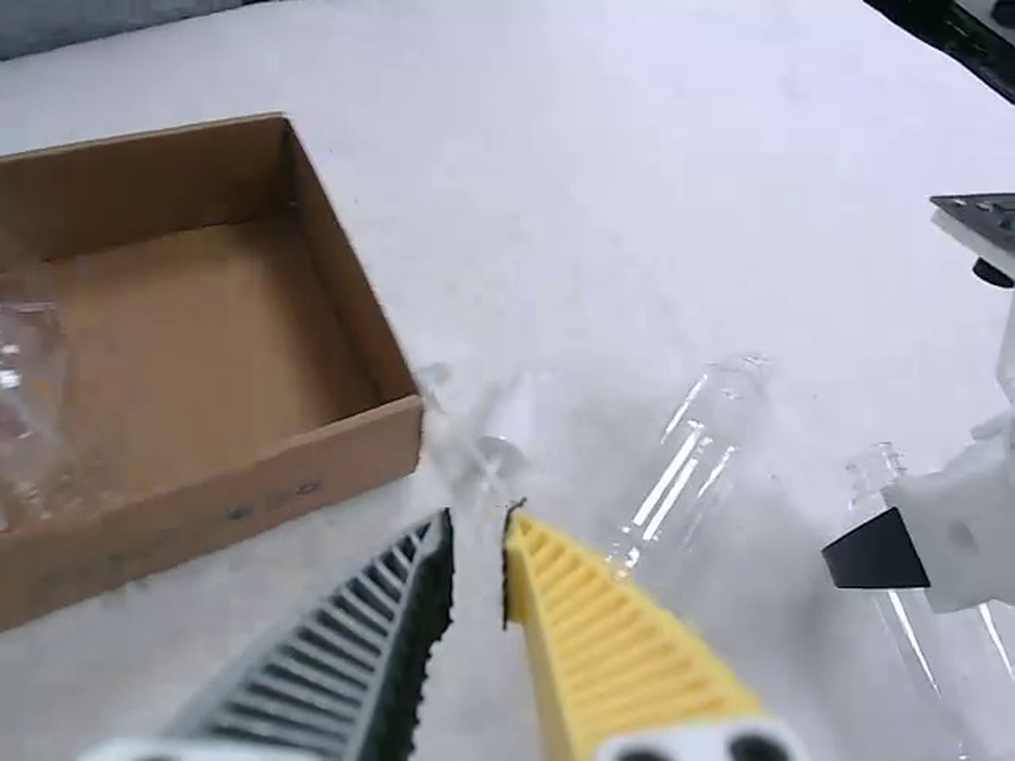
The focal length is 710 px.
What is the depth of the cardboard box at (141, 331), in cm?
27.2
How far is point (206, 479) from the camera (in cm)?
21.6
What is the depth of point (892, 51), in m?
0.51
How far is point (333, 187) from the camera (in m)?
0.35
